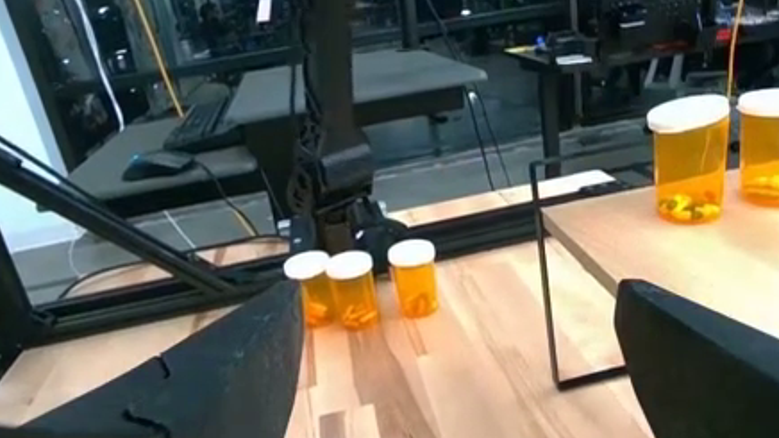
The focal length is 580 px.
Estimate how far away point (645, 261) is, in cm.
31.7
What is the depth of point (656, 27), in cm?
222.7
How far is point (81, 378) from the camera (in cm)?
55.1
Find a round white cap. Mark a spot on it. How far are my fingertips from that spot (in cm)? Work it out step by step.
Where the fingertips would meet: pixel (468, 300), depth ~ 10.9 cm
Round white cap: pixel (411, 254), depth ~ 56.2 cm
Forward = object depth - fingertip depth = 56.2 - 10.9 = 45.3 cm
Right of the fingertips ~ -1.1 cm
Down from the fingertips ~ 3.2 cm
Total distance = sqrt(forward**2 + right**2 + down**2) = sqrt(45.3**2 + (-1.1)**2 + 3.2**2) = 45.4 cm
